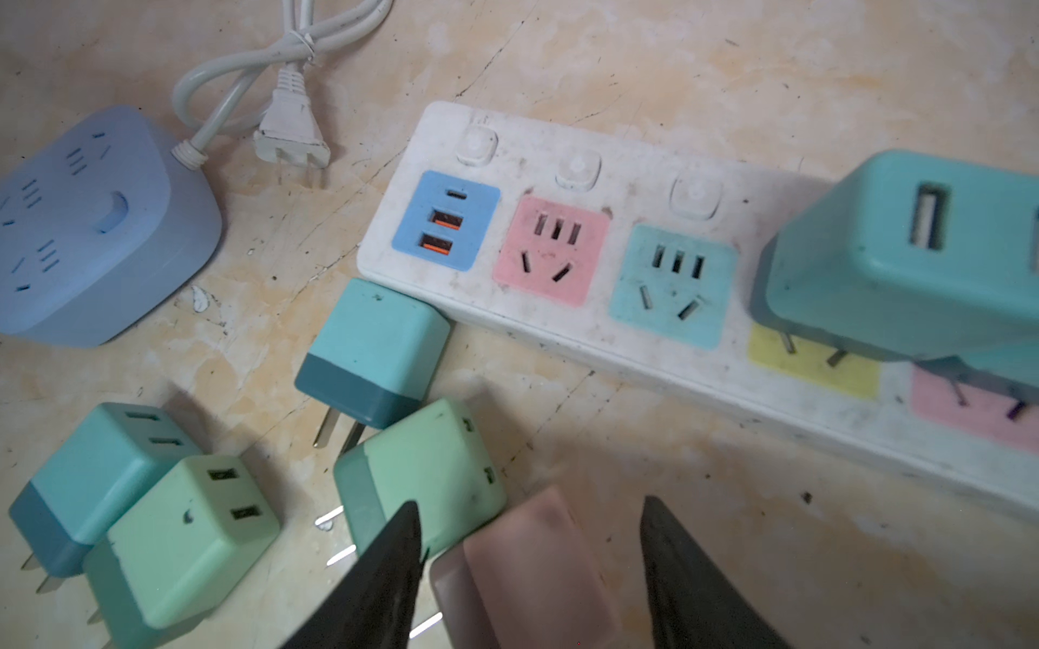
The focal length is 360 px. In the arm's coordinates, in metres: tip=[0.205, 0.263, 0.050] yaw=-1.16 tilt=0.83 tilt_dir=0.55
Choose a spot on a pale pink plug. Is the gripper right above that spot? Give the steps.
Pale pink plug: pixel (527, 577)
Going straight down, the gripper lands at: (533, 518)
Gap right in the image: about -0.001 m
Gap up in the image: about -0.015 m
Image right, in the arm's axes = (cos(yaw), sin(yaw)) = (cos(-1.16), sin(-1.16)) = (0.399, -0.917)
Image up, in the arm's axes = (-sin(yaw), cos(yaw)) = (0.917, 0.399)
Move = gap right * image right + gap up * image up = -0.001 * (0.399, -0.917) + (-0.015) * (0.917, 0.399) = (-0.014, -0.005) m
Target = tip + move = (0.205, 0.263) + (-0.014, -0.005) = (0.191, 0.258) m
Distance to move = sqrt((-0.014)^2 + (-0.005)^2) = 0.015 m
Lined up (within 0.02 m)? 0.015 < 0.02, so yes
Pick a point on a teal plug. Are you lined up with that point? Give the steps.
Teal plug: pixel (377, 350)
Going straight down, the gripper lands at: (533, 518)
Gap right in the image: about -0.056 m
Gap up in the image: about 0.050 m
Image right, in the arm's axes = (cos(yaw), sin(yaw)) = (cos(-1.16), sin(-1.16)) = (0.399, -0.917)
Image up, in the arm's axes = (-sin(yaw), cos(yaw)) = (0.917, 0.399)
Move = gap right * image right + gap up * image up = -0.056 * (0.399, -0.917) + 0.050 * (0.917, 0.399) = (0.024, 0.071) m
Target = tip + move = (0.205, 0.263) + (0.024, 0.071) = (0.229, 0.334) m
Distance to move = sqrt(0.024^2 + 0.071^2) = 0.075 m
Lined up (within 0.02 m)? 0.075 >= 0.02, so no
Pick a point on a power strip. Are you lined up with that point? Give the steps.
Power strip: pixel (527, 162)
Going straight down, the gripper lands at: (533, 518)
Gap right in the image: about 0.000 m
Gap up in the image: about 0.116 m
Image right, in the arm's axes = (cos(yaw), sin(yaw)) = (cos(-1.16), sin(-1.16)) = (0.399, -0.917)
Image up, in the arm's axes = (-sin(yaw), cos(yaw)) = (0.917, 0.399)
Move = gap right * image right + gap up * image up = 0.000 * (0.399, -0.917) + 0.116 * (0.917, 0.399) = (0.106, 0.046) m
Target = tip + move = (0.205, 0.263) + (0.106, 0.046) = (0.311, 0.309) m
Distance to move = sqrt(0.106^2 + 0.046^2) = 0.116 m
Lined up (within 0.02 m)? 0.116 >= 0.02, so no
